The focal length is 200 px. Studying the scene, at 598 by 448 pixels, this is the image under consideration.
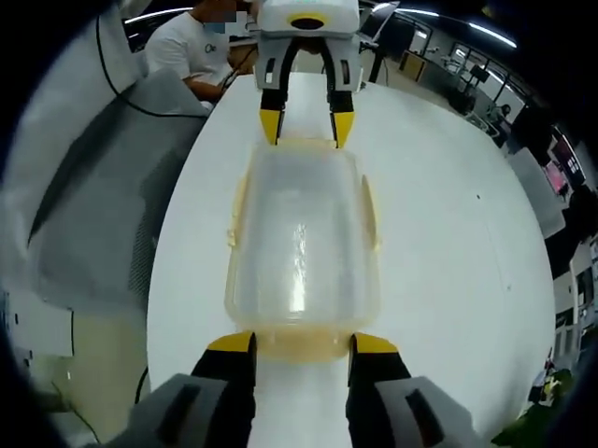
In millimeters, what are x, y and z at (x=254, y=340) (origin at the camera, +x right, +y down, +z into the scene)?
(-25, 57, 98)

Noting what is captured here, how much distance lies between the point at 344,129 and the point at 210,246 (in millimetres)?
198

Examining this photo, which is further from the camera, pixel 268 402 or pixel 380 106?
pixel 380 106

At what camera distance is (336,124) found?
0.560 ft

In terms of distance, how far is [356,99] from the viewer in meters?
0.407

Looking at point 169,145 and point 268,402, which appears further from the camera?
point 169,145

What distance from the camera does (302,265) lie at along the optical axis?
180mm

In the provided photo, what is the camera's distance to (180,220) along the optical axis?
22.8 centimetres

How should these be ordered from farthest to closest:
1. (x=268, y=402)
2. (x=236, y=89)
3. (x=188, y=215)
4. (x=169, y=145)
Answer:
(x=236, y=89), (x=169, y=145), (x=188, y=215), (x=268, y=402)

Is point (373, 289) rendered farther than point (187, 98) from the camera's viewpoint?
No

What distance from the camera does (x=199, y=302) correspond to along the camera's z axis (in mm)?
189

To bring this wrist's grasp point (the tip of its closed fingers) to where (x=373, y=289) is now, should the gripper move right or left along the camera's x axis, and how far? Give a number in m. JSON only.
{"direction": "right", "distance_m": 0.071}

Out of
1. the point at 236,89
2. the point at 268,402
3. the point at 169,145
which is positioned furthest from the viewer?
the point at 236,89

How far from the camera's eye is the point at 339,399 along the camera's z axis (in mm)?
155

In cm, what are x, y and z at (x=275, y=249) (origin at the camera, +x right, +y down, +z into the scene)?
(-2.4, 1.1, 18.9)

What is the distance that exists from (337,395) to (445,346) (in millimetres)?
157

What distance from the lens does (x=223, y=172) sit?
0.266 metres

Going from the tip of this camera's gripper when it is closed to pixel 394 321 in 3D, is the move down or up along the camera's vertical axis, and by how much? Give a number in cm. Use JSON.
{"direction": "down", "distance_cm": 4.1}

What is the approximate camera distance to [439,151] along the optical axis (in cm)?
34.9

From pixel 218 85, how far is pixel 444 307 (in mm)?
999

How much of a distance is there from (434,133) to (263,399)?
0.650 meters

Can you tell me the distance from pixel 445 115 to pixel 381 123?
445mm

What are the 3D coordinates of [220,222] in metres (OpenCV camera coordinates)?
(-0.099, -0.019, 0.231)

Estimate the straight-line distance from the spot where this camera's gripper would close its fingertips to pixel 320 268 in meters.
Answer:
0.059

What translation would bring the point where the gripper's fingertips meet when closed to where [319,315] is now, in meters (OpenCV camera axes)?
(0.005, 0.010, 0.030)

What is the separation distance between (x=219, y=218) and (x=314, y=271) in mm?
139

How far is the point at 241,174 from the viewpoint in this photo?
26.5 cm
